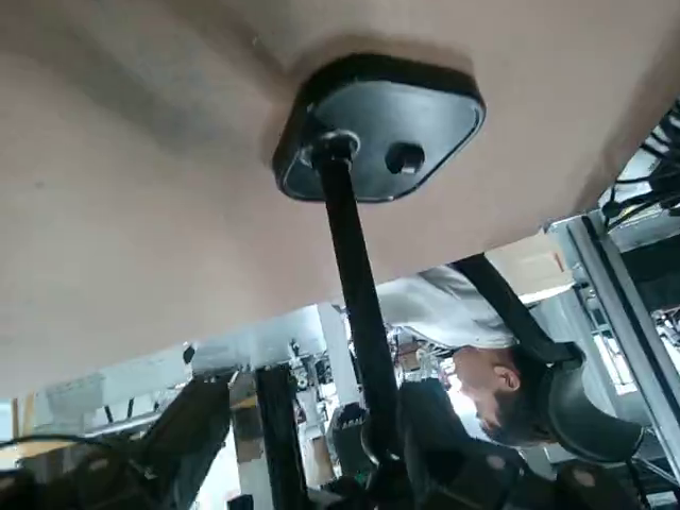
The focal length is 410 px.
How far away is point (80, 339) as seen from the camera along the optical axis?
0.56 meters

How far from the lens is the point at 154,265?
0.39 meters

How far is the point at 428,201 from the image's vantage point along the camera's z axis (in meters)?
0.41

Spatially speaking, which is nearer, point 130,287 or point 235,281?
point 130,287

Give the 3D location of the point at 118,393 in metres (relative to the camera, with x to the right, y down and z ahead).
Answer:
(-1.653, 0.988, 2.998)

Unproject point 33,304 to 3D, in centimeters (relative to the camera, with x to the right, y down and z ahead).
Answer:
(-31.0, 4.5, 40.8)

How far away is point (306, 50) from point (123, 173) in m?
0.14

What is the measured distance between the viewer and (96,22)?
0.17 meters

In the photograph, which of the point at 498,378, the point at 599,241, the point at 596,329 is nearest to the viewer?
the point at 599,241

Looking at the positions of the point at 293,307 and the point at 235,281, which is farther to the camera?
the point at 293,307

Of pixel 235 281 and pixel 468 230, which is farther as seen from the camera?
pixel 468 230

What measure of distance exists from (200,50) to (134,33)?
27mm

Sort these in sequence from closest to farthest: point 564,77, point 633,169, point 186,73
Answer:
1. point 186,73
2. point 564,77
3. point 633,169

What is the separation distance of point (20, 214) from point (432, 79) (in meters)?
0.28

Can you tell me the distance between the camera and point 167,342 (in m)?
0.69

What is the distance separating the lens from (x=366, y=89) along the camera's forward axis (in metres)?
0.22

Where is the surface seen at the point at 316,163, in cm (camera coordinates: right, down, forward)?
(-1.7, -6.1, 25.9)

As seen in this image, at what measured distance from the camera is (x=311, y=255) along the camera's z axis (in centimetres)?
46.9

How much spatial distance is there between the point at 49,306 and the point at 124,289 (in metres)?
0.08

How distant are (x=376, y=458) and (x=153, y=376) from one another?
10.412 feet

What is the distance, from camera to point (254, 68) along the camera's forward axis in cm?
20.5

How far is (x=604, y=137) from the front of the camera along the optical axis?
370 mm

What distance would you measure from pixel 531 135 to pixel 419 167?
0.382 feet
